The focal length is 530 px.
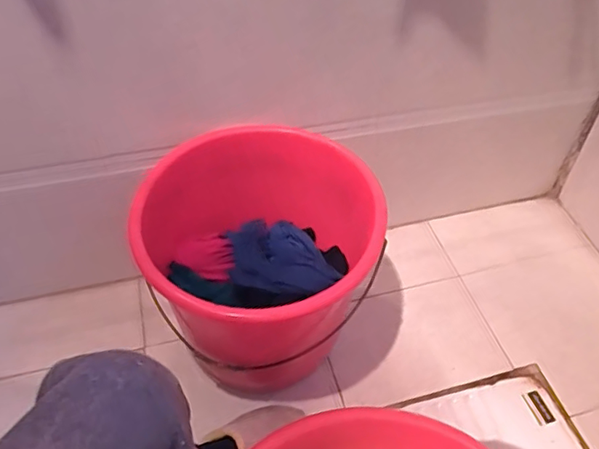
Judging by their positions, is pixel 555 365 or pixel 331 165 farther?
pixel 555 365

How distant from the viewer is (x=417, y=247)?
110.8 cm

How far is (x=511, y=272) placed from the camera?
106.5 centimetres

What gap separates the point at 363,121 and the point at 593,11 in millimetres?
410

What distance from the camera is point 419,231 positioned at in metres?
1.14

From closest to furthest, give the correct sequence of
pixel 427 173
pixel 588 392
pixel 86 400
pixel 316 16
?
pixel 86 400, pixel 316 16, pixel 588 392, pixel 427 173

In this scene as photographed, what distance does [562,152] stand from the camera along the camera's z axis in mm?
1125

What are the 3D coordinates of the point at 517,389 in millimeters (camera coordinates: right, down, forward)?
(374, 283, 916)

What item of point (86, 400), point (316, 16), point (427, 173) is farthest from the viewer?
point (427, 173)

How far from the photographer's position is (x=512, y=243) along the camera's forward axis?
111.1cm

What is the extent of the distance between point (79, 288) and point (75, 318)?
0.08 metres

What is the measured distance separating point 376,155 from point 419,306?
0.30 metres

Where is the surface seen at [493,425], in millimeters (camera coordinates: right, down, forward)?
(319, 330, 875)

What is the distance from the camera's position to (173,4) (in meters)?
0.72

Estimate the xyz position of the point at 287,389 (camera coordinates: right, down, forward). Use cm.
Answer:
(-2.0, 27.6, 89.0)

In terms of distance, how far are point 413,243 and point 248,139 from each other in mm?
451

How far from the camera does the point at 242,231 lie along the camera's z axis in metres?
0.88

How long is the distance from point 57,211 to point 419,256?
0.69 m

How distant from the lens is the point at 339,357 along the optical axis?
36.08 inches

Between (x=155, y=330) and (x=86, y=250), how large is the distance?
0.20m

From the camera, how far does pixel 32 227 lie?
2.981 ft

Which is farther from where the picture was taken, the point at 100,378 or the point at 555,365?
the point at 555,365

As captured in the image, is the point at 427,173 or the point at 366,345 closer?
the point at 366,345
